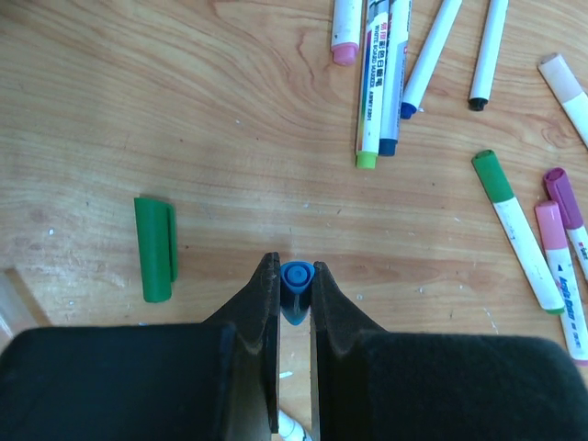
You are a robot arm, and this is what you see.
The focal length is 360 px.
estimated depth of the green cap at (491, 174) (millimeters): 202
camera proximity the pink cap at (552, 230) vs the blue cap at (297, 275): blue cap
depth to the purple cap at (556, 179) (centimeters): 22.1
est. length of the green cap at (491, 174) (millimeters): 32
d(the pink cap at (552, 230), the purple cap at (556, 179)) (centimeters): 3.2
